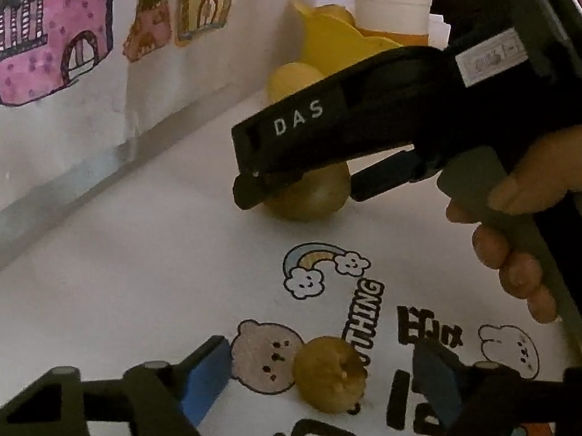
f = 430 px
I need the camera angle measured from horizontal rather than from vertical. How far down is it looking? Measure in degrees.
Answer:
33
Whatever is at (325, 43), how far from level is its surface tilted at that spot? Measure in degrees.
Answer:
78
